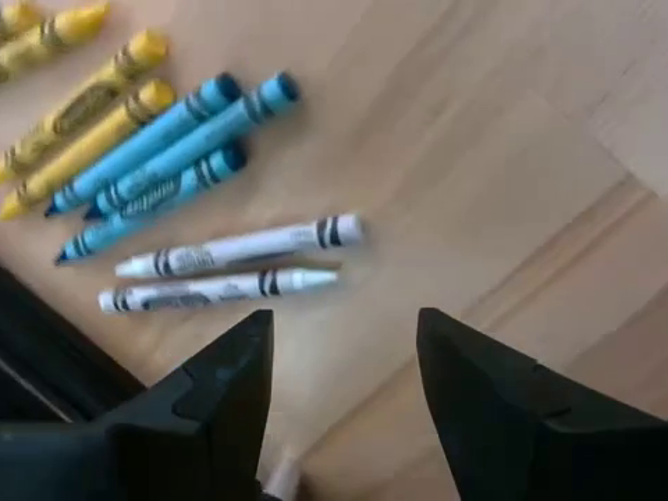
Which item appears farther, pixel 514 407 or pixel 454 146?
pixel 454 146

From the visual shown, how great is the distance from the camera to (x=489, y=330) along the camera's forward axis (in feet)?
0.454

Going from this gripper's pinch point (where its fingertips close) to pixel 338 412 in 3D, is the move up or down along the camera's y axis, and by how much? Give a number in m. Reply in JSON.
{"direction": "down", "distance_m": 0.038}

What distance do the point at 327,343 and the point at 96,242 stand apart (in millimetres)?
89

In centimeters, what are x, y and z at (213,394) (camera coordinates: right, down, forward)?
(-1.8, 2.1, 6.4)

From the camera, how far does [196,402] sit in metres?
0.061

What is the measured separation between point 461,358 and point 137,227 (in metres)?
0.117

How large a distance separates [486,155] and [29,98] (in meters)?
0.148

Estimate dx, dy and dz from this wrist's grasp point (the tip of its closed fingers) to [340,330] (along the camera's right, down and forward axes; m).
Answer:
(-0.002, 0.007, 0.041)

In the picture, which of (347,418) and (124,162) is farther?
(347,418)

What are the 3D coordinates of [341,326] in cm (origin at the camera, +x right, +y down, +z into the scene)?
(0.2, 2.5, 15.0)

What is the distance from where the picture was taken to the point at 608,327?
130 millimetres

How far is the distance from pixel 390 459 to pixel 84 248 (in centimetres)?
13.5

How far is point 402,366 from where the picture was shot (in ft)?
0.491

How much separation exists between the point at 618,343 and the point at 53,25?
0.630 feet

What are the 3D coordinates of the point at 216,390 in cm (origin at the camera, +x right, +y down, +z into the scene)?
(-1.7, 2.1, 6.5)

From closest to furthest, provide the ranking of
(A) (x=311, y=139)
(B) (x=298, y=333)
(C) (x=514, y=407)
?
(C) (x=514, y=407)
(A) (x=311, y=139)
(B) (x=298, y=333)

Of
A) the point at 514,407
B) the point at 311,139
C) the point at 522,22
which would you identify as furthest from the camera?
the point at 311,139

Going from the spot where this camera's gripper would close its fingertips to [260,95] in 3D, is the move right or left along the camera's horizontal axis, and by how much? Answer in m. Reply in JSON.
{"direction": "left", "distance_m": 0.024}

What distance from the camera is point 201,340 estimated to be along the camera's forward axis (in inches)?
6.53

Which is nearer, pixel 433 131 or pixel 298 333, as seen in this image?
pixel 433 131

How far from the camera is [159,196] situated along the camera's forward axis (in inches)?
5.57

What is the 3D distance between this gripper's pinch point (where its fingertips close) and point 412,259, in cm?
3.7

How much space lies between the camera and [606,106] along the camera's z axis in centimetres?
11.2

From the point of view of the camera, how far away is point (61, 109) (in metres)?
0.141

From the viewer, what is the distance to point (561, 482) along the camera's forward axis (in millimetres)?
58

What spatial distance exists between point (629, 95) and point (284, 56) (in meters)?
0.086
